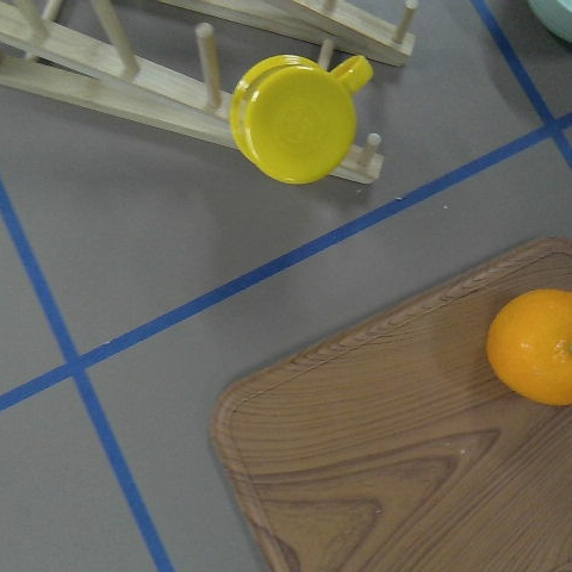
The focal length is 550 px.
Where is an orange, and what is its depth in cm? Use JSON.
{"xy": [551, 336], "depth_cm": 34.3}
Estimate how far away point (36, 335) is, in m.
0.396
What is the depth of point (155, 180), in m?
0.416
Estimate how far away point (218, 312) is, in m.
0.403
